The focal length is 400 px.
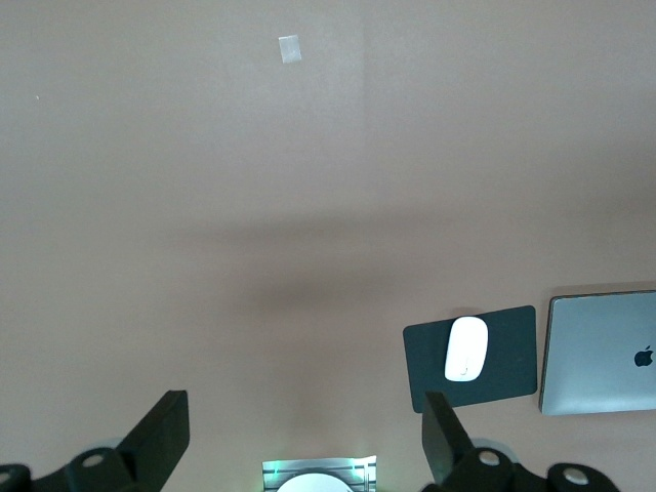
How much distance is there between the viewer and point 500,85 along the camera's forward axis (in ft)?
1.68

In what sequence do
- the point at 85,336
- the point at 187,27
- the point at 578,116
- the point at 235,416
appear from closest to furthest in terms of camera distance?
the point at 187,27, the point at 578,116, the point at 85,336, the point at 235,416

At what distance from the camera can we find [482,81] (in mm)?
511

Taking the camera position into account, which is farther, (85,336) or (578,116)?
(85,336)

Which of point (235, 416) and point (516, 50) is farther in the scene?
point (235, 416)

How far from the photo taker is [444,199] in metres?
0.56

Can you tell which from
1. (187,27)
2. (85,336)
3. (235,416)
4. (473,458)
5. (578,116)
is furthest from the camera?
(235,416)

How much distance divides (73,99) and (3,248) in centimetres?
24.1

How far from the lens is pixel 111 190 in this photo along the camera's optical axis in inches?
21.29

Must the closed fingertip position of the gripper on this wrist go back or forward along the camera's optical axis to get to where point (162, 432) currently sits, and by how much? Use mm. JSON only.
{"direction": "back", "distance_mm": 37}

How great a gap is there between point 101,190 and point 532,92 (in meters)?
0.59

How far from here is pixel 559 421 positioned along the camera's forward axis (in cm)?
67.2

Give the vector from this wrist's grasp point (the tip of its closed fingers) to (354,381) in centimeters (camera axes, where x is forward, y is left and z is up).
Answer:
(47.4, -4.7, -14.9)

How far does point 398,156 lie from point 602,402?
535mm

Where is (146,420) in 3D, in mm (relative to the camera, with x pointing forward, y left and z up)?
(125, 59, -54)

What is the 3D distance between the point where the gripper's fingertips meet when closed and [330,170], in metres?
0.41

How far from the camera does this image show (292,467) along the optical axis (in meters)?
0.69

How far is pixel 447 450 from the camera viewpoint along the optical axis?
0.381ft

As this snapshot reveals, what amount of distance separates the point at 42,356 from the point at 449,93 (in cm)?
71.4

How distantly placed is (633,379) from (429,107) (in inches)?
21.77

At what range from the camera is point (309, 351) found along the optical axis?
2.036 ft

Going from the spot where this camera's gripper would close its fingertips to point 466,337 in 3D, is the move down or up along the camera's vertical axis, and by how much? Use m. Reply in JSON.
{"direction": "down", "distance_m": 0.070}

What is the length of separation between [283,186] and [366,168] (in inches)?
4.56

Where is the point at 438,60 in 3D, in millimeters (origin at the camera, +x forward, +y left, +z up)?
(502, -136, 241)

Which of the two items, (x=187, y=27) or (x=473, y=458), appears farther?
(x=187, y=27)

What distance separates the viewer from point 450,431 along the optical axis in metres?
0.12

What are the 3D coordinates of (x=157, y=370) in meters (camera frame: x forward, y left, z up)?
(0.625, 0.275, -0.190)
